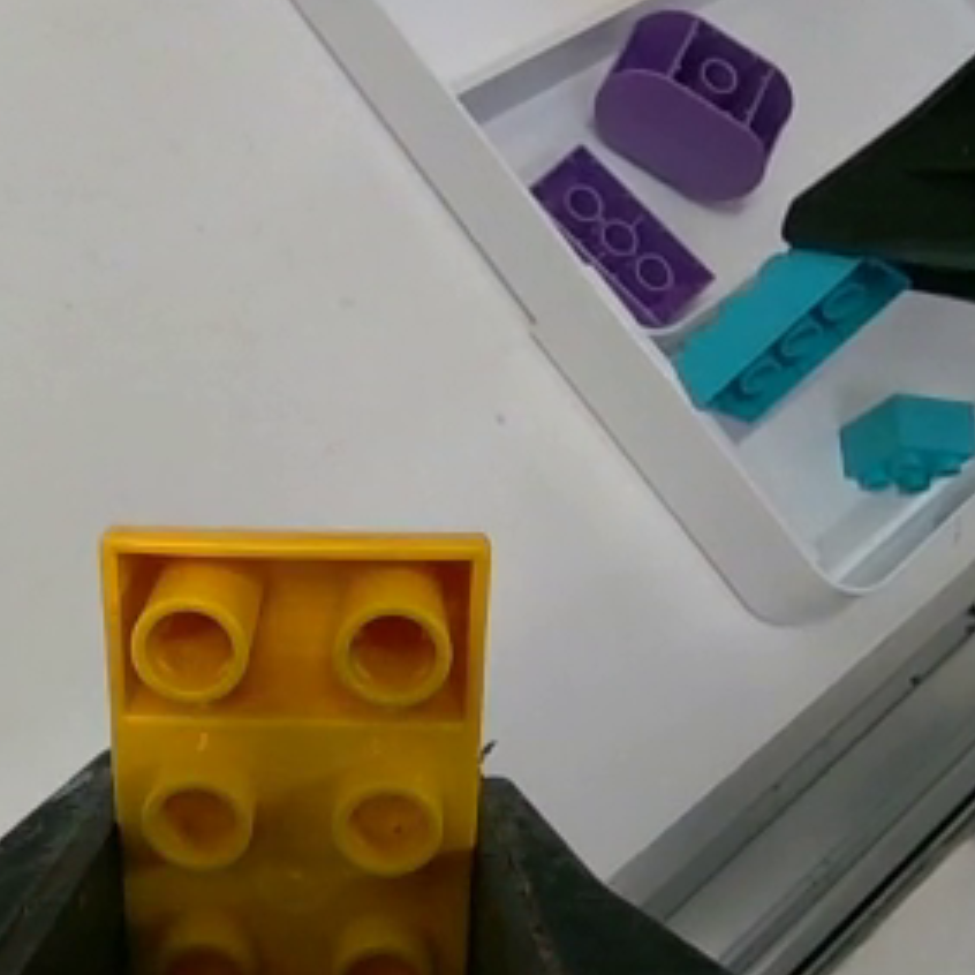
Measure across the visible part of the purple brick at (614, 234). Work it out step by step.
True span ≈ 6.4 cm
Opposite edges: (549, 169), (686, 306)
Apparent span = √((686 − 549)² + (306 − 169)²) = 194 px
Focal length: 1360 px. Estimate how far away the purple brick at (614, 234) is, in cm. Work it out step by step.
Distance from the camera = focal length × true span / apparent span = 1360 × 6.4 / 194 = 44.9 cm
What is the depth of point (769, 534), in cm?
41.8
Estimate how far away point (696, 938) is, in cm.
42.9
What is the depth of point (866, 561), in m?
0.461
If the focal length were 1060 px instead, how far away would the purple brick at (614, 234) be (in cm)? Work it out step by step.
Distance from the camera = focal length × true span / apparent span = 1060 × 6.4 / 194 = 35.0 cm
